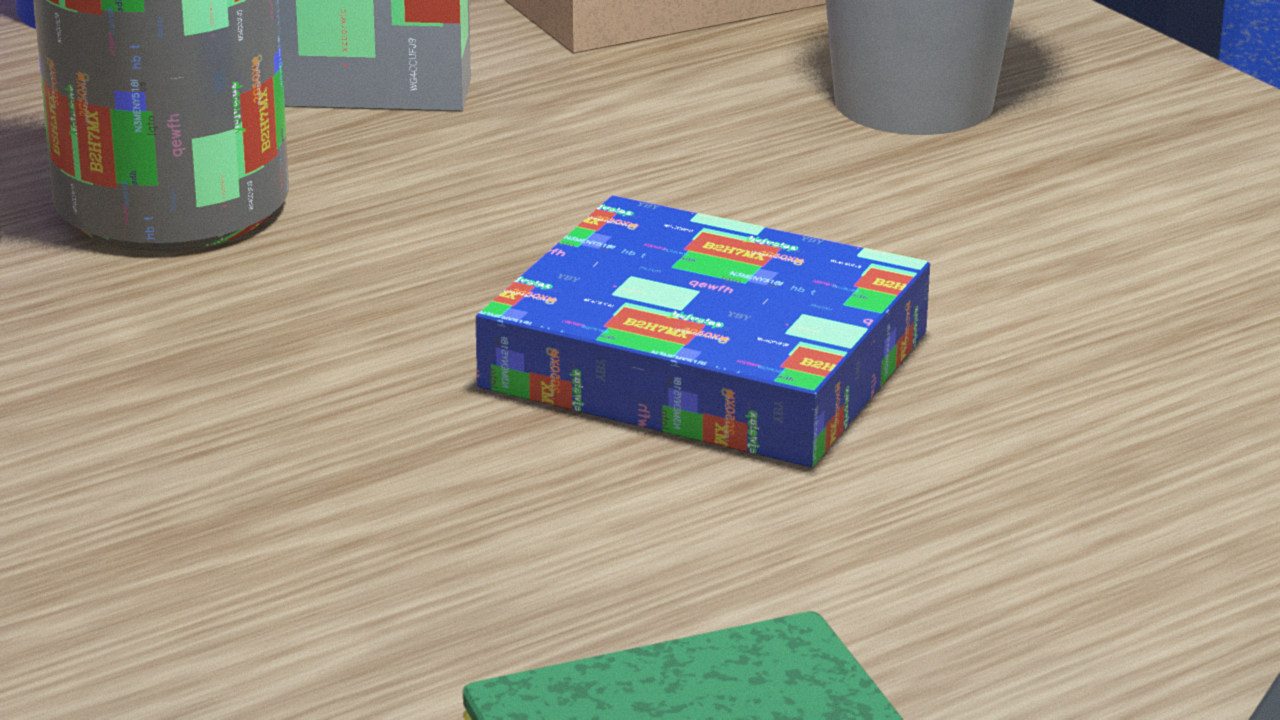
Question: For the point at 914,35 and the box @ 705,328, which is farther from the camera?
Answer: point at 914,35

Question: Could you estimate how far the point at 629,397 is from the camera? [cm]
Answer: 89.9

Question: How far is the point at 464,662 from me, looking through this camera? [cm]
Answer: 79.3

Question: Tell me how far into the scene the point at 421,323 sits, measured from the camera. [cm]
Answer: 96.1

